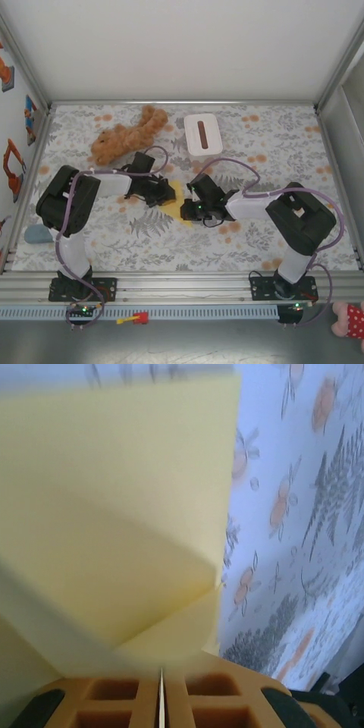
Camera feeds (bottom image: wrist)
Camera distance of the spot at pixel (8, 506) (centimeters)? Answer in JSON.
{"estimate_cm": 4.5}
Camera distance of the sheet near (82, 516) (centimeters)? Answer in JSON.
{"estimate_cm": 5.6}
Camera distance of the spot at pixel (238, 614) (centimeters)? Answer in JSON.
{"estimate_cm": 13.4}
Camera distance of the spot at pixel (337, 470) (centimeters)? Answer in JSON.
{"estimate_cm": 16.5}
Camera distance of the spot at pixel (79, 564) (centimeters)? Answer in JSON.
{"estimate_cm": 6.0}
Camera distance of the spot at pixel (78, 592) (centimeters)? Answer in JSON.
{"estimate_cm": 6.2}
